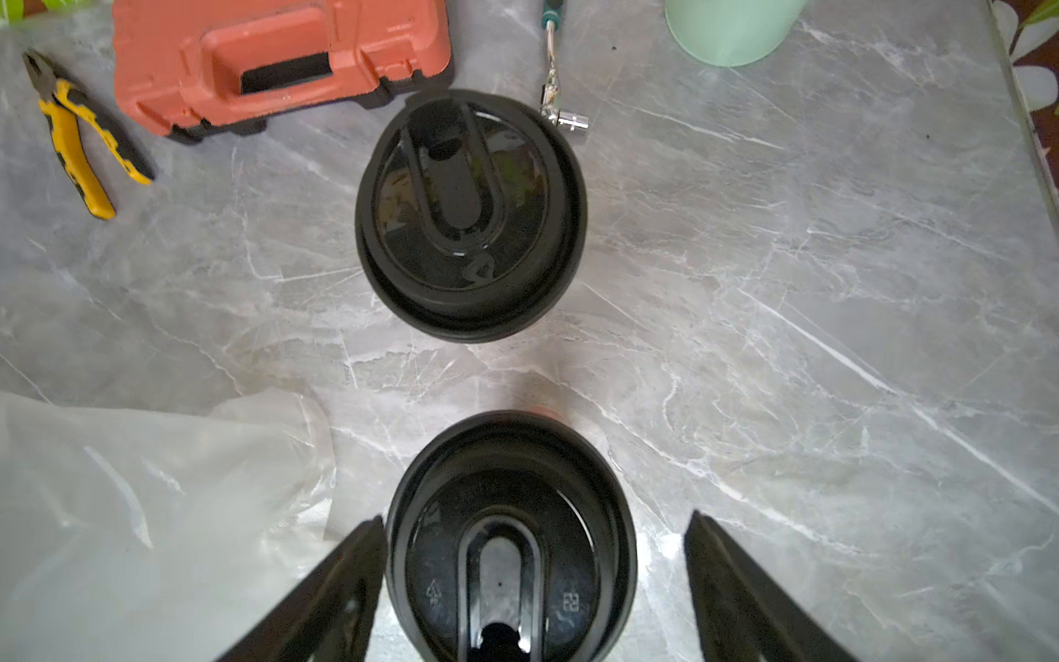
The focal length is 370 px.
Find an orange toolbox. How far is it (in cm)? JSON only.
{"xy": [215, 63], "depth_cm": 29.1}
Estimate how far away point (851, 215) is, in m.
0.292
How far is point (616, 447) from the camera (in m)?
0.294
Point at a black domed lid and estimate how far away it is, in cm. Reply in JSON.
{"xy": [472, 187], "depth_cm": 12.6}
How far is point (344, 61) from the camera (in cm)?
27.8
